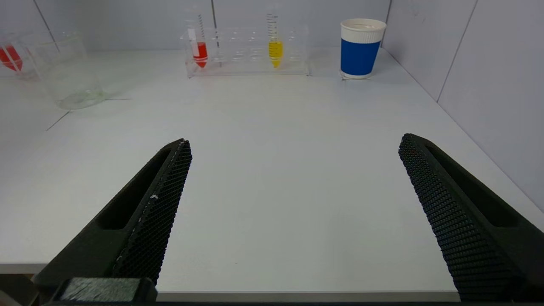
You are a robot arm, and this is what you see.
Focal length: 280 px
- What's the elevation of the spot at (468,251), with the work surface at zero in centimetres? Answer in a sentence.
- It's 14.3 cm up.
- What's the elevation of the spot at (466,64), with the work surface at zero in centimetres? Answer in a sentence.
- Its height is 7.3 cm.
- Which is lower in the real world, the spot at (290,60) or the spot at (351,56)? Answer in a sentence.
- It's the spot at (290,60).
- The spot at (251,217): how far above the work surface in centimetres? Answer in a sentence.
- It's 0.0 cm up.
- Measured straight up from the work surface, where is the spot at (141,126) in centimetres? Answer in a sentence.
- Its height is 0.0 cm.
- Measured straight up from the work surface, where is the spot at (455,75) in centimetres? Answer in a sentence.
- Its height is 5.2 cm.
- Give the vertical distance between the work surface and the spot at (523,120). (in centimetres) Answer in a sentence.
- Its height is 5.9 cm.
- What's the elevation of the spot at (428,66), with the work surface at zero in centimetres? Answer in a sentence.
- It's 3.5 cm up.
